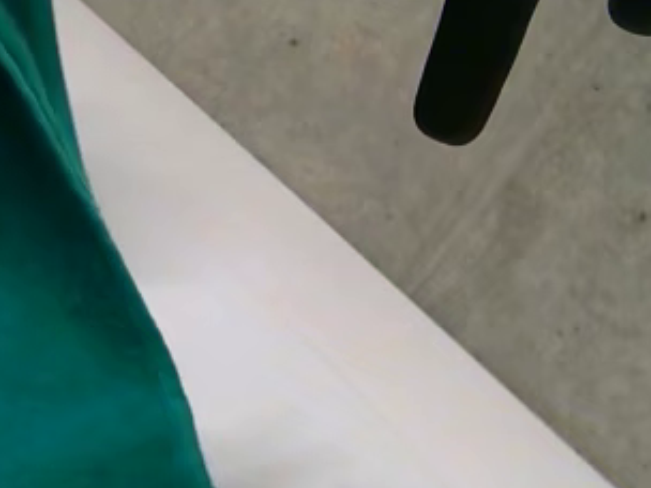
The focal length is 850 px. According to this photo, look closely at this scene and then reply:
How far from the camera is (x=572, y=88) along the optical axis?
60.4 cm

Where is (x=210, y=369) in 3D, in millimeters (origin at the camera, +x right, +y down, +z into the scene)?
(-58, 63, 418)

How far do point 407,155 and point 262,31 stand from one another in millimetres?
178

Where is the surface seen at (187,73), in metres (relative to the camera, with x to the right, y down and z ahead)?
(-0.129, -0.157, 0.783)

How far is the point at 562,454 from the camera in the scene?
1.927ft

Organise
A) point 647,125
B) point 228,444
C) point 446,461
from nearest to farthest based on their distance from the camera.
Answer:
point 228,444 → point 446,461 → point 647,125

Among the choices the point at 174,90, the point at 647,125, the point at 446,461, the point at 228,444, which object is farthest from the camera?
the point at 174,90

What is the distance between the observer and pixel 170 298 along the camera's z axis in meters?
0.454

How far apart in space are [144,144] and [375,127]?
0.186 meters

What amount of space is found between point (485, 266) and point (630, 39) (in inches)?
7.20

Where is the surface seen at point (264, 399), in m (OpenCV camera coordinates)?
(-0.031, 0.079, 0.424)

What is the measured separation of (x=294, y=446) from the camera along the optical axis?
1.333ft

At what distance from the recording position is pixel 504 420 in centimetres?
58.0

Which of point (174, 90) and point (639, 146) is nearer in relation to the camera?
point (639, 146)

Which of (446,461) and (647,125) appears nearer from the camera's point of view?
(446,461)

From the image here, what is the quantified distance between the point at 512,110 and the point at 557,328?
0.160 m

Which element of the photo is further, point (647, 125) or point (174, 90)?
point (174, 90)

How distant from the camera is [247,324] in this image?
1.572 feet

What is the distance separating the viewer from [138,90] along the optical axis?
71.7 cm

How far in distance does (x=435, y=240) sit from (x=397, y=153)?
0.076 metres

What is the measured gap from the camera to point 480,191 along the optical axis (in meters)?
0.641

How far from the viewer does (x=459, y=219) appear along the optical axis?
0.650 m

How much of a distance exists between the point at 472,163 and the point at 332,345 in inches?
7.95
